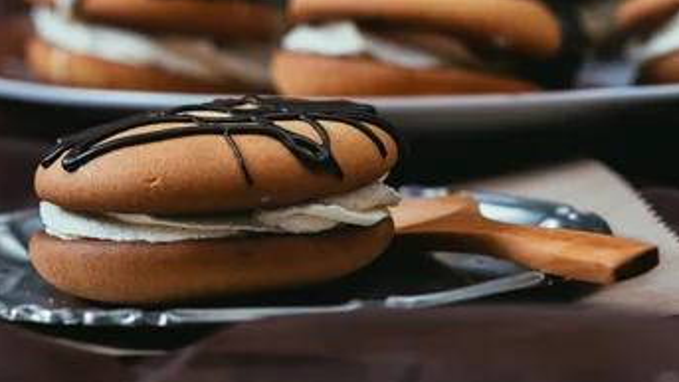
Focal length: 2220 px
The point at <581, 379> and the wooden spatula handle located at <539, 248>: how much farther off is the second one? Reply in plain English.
My estimate is 6.3 cm.
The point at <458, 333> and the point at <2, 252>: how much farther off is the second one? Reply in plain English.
My estimate is 8.0 cm.
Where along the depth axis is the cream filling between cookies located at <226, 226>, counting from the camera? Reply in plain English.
Close to 44.3 cm.
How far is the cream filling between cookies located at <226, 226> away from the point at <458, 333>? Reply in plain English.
About 6.0 cm apart.
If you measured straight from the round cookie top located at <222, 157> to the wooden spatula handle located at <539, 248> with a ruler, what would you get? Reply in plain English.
Best guess: 6.8 cm.
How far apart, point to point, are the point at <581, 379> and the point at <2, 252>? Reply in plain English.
Estimated: 16.1 cm.
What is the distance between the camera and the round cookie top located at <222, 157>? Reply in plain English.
Roughly 43.9 cm from the viewpoint.
